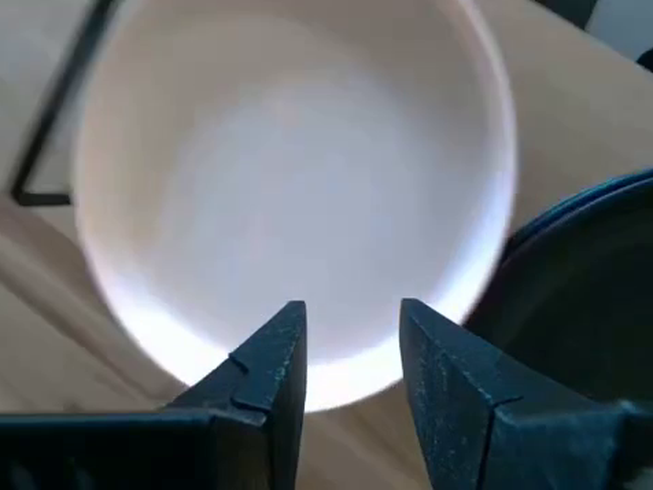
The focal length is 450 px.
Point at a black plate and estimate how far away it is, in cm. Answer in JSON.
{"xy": [611, 306], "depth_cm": 17.2}
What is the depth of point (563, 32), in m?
0.182
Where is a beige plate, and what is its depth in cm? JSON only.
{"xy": [297, 153], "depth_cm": 21.3}
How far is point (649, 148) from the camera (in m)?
0.179
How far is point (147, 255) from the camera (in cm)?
21.8
